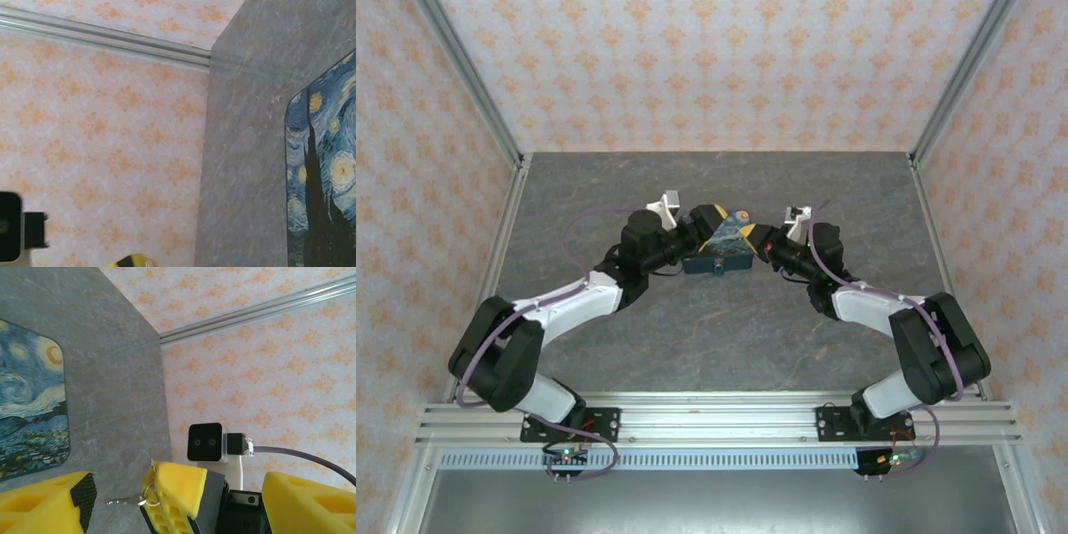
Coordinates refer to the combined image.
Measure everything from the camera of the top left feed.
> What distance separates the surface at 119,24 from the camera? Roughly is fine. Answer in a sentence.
The depth of the surface at 119,24 is 31 inches.
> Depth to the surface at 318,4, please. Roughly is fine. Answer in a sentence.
In camera coordinates, the surface at 318,4 has a depth of 16 inches.
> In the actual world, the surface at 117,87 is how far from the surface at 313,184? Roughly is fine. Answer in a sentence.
From the surface at 117,87 to the surface at 313,184 it is 25 inches.
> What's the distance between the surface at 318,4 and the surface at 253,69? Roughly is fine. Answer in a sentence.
In the real scene, the surface at 318,4 and the surface at 253,69 are separated by 6 inches, point to point.
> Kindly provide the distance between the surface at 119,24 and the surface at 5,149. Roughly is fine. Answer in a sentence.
As the crow flies, the surface at 119,24 to the surface at 5,149 is 13 inches.
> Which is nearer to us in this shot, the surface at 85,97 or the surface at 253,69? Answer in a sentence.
Looking at the surface at 85,97 and the surface at 253,69, what sits nearer the lens is the surface at 253,69.
